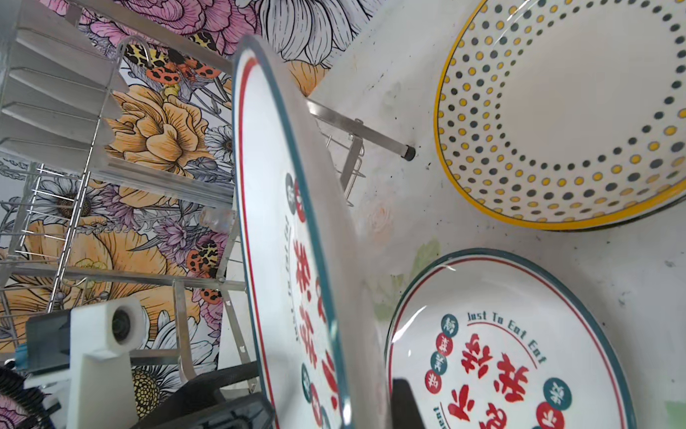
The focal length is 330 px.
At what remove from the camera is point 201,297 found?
0.81 metres

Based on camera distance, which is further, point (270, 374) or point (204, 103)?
point (204, 103)

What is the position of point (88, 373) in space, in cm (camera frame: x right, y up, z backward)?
(-14.2, -8.3, -20.9)

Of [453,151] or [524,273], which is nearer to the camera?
[524,273]

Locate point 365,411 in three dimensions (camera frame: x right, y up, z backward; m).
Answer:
(0.005, -0.035, -0.065)

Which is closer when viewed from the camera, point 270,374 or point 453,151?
point 270,374

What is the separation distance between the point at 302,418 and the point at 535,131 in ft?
0.80

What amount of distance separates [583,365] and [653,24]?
213mm

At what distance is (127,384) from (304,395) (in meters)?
0.12

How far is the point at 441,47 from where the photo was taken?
1.269ft

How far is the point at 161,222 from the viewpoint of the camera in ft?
2.72

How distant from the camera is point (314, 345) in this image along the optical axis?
0.17 meters

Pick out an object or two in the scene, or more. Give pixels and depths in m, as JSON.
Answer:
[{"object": "matching plate", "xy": [506, 383], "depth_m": 0.244}, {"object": "yellow-rimmed dotted plate", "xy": [625, 62], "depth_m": 0.204}]

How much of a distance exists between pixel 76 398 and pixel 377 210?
30.7 cm

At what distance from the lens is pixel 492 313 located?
264 millimetres

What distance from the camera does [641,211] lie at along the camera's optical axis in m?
0.16

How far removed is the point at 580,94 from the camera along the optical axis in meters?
0.23

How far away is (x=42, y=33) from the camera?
0.24 meters
